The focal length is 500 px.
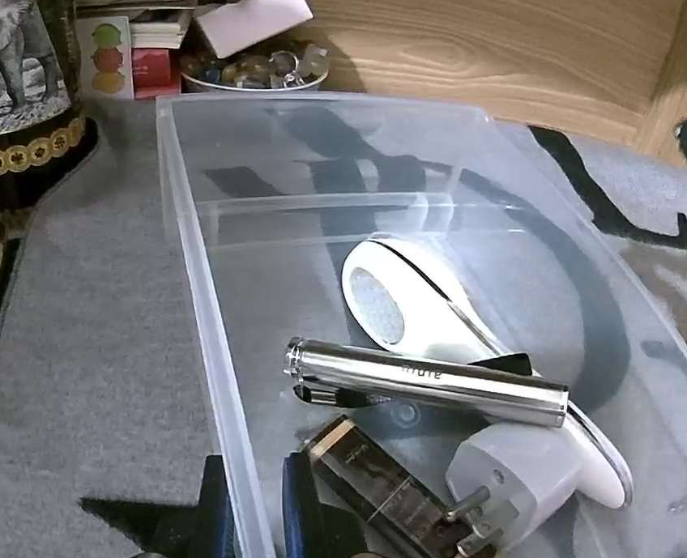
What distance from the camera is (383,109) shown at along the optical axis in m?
0.228

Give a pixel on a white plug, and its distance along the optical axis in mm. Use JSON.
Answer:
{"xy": [512, 478], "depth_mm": 139}

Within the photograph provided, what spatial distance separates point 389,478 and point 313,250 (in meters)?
0.129

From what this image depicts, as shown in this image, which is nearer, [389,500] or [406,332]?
[389,500]

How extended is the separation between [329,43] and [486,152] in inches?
8.66

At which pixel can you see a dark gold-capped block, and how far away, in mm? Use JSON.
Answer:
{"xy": [390, 502], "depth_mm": 149}

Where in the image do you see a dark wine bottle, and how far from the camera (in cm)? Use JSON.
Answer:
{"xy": [2, 24], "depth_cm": 15.5}

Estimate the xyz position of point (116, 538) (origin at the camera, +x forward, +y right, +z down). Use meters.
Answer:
(0.131, -0.071, 0.083)

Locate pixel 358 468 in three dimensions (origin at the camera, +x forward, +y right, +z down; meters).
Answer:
(0.156, 0.006, 0.062)

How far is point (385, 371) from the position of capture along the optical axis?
16.9cm

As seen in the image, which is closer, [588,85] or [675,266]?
[675,266]

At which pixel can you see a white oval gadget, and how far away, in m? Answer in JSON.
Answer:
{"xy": [382, 300], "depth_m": 0.197}

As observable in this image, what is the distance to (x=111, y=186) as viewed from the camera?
9.60 inches

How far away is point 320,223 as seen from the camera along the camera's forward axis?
262 mm

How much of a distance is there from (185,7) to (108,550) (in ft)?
0.918

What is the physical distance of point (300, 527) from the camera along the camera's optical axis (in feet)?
0.279

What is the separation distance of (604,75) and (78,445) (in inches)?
22.95

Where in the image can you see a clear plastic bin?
(423,146)

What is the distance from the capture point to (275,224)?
252mm

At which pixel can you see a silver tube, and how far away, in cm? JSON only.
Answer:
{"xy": [431, 381], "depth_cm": 16.5}

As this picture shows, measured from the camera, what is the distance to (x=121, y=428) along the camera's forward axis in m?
0.161

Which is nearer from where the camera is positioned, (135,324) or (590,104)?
(135,324)

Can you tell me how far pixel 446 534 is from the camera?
143 mm
